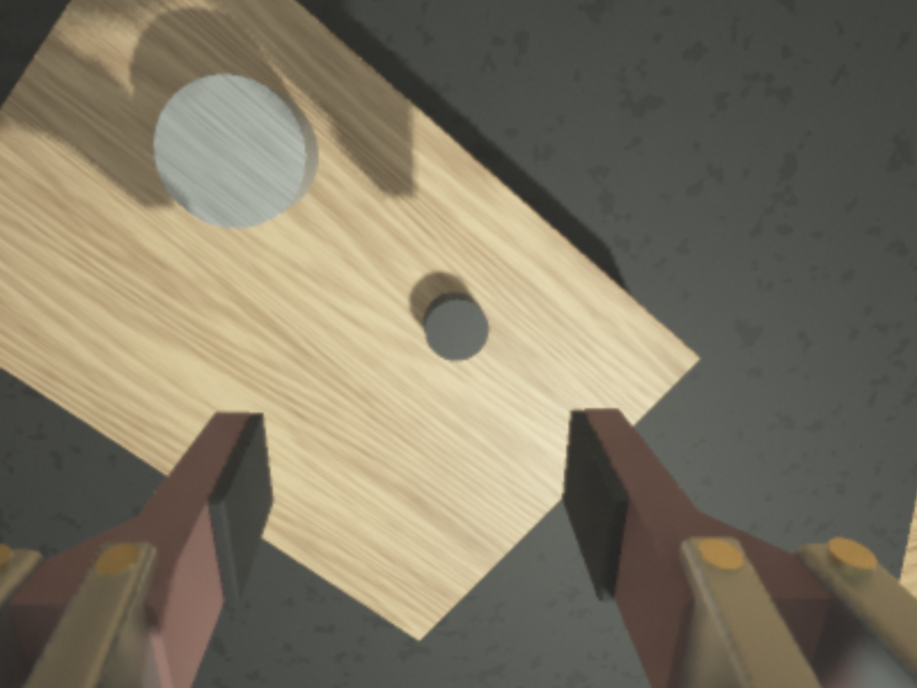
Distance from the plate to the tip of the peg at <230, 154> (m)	0.025
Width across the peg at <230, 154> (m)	0.035
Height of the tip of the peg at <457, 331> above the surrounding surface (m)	0.009
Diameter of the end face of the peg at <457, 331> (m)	0.019
